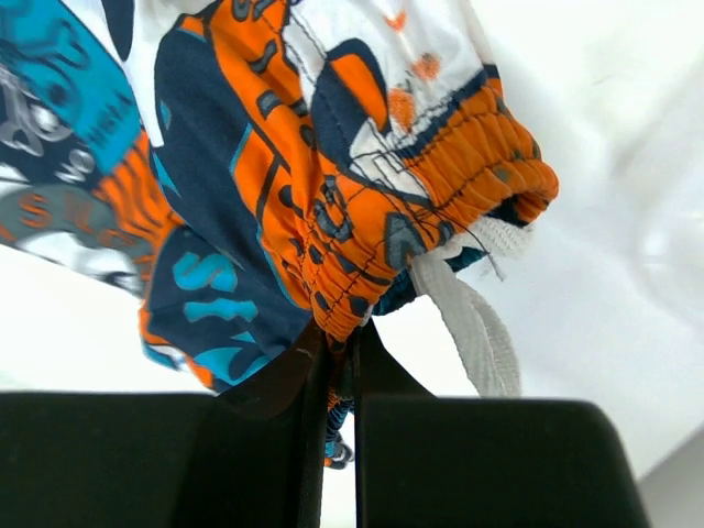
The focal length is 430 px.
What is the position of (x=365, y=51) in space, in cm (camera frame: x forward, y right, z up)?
(11.0, 0.1, 5.4)

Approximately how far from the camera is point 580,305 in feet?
1.001

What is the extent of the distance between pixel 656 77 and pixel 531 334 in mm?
180

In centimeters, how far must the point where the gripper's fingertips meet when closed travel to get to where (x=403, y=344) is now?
18.2

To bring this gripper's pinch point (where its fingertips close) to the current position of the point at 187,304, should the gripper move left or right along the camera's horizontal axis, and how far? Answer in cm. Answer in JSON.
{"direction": "left", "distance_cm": 6.9}

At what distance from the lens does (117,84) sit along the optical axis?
22.2 centimetres

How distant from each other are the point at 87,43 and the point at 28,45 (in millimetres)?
30

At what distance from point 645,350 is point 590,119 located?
0.179 meters

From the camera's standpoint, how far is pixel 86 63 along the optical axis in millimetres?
219

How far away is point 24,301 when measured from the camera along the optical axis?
1.036 ft

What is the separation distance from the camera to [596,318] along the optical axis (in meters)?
0.309

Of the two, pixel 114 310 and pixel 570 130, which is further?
pixel 114 310

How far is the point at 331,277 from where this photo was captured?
111 mm

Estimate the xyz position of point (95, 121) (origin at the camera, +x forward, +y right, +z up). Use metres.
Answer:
(0.231, -0.145, 0.076)

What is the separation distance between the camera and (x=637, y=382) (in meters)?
0.329

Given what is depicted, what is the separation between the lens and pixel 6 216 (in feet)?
0.832

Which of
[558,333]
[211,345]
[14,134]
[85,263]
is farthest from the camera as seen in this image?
[558,333]

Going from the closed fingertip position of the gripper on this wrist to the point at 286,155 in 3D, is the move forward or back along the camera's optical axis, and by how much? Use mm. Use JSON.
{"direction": "back", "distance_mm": 25}

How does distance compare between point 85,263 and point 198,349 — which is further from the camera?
point 85,263

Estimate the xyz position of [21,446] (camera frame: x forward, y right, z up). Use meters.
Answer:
(0.031, -0.025, -0.014)

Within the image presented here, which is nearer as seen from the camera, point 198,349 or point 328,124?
point 328,124

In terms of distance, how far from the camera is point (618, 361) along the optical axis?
0.322 m

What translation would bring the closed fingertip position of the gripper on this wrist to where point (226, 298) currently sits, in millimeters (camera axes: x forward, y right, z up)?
(29, -50, 3)

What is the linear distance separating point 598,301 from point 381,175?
261 mm

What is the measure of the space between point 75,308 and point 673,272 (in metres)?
0.428

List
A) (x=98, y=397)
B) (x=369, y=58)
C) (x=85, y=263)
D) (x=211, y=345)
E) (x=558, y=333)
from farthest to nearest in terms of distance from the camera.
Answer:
(x=558, y=333)
(x=85, y=263)
(x=211, y=345)
(x=369, y=58)
(x=98, y=397)

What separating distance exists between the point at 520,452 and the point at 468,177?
82 millimetres
